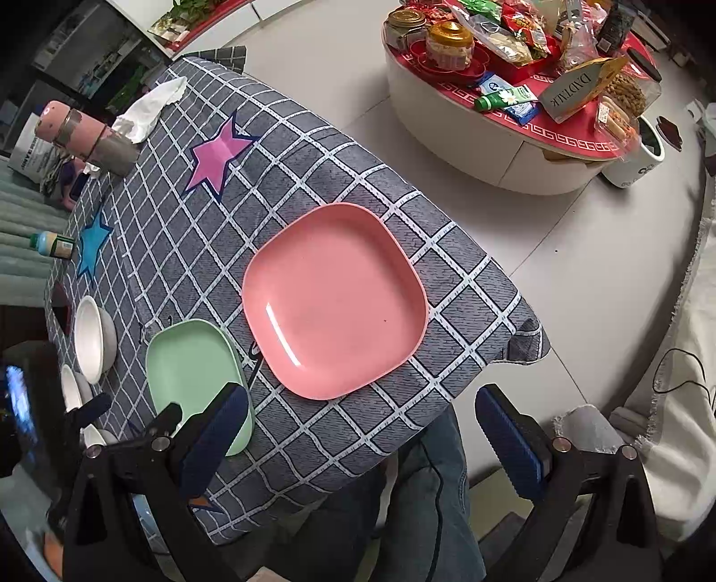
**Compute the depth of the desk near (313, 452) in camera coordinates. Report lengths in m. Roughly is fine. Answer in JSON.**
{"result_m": 0.24}

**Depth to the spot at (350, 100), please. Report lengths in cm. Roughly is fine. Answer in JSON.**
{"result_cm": 81}

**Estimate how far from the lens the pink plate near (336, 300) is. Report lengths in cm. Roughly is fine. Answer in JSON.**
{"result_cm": 24}

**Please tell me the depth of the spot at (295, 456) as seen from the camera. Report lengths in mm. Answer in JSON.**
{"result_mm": 240}

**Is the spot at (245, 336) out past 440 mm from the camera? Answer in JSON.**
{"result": false}

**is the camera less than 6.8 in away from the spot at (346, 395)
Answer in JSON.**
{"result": false}

